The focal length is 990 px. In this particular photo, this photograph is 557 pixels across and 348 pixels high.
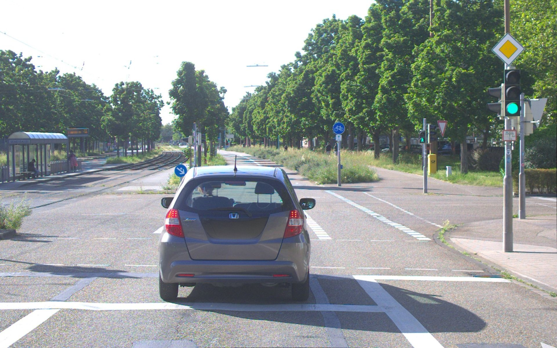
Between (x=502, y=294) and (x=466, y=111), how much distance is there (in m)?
42.4

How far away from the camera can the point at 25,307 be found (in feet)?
34.7

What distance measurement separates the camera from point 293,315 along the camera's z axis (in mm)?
10212

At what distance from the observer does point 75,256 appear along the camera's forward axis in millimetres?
16286

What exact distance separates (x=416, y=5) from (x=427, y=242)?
1842 inches

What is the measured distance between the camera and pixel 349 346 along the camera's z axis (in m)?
8.53

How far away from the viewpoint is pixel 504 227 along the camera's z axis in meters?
23.6

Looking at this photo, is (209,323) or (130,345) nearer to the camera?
(130,345)

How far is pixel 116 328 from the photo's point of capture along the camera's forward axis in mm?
9384

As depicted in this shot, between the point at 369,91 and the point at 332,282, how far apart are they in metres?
62.5

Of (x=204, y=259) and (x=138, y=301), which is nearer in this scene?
(x=204, y=259)

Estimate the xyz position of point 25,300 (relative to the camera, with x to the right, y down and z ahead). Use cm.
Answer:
(-282, 146, 1119)

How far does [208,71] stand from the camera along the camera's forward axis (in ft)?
183

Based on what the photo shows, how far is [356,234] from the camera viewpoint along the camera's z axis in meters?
21.6

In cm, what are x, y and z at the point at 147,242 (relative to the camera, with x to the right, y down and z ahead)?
(-249, 137, 1910)

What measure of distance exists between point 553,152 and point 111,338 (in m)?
41.9

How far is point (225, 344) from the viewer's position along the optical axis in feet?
27.8

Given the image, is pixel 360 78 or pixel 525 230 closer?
pixel 525 230

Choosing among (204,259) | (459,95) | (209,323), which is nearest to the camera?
(209,323)

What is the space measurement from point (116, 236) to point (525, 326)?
12.2m

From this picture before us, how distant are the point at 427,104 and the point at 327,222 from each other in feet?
94.0

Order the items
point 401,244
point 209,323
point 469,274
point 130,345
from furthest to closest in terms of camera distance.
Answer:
point 401,244 > point 469,274 > point 209,323 > point 130,345

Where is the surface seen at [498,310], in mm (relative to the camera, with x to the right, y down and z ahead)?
(2406, 1512, 10800)
